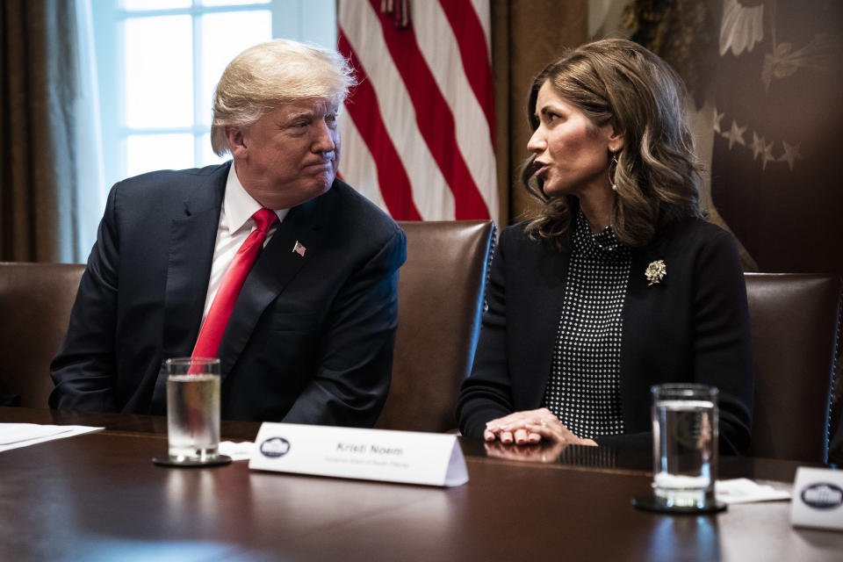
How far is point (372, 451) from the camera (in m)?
2.615
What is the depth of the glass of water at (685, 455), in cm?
241.5
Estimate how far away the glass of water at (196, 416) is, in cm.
270.6
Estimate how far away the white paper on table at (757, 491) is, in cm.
249.5
